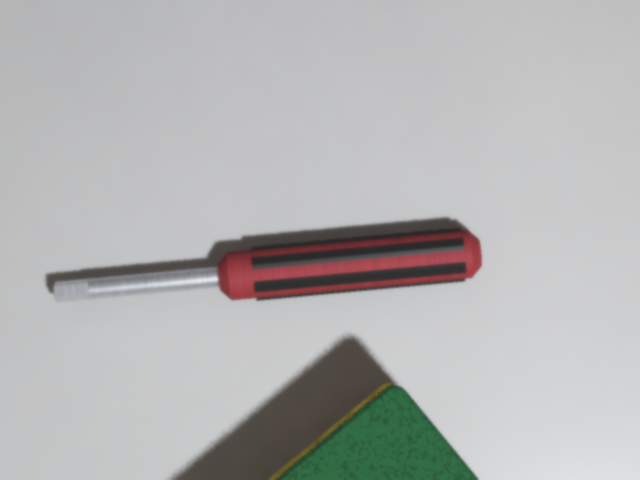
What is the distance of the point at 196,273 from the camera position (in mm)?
423

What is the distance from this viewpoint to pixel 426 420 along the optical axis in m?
0.39

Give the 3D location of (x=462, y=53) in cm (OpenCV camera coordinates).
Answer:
(4.2, -5.5, 43.8)

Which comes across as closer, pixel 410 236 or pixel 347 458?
pixel 347 458

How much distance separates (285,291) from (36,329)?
7.4 cm

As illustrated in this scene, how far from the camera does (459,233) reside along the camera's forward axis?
423 mm

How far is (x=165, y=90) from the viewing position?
0.44 meters

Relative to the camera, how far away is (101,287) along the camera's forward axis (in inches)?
16.64

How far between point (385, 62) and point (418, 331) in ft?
0.26

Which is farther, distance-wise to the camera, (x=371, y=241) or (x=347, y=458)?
(x=371, y=241)

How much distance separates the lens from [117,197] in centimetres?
43.5

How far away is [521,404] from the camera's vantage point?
0.43m

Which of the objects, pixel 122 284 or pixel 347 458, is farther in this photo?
pixel 122 284

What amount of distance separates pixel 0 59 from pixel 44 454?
11.6 centimetres

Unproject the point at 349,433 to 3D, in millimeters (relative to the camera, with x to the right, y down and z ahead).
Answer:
(8, 51, 392)

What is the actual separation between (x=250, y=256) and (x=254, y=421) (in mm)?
48

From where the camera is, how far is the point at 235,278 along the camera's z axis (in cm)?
41.9
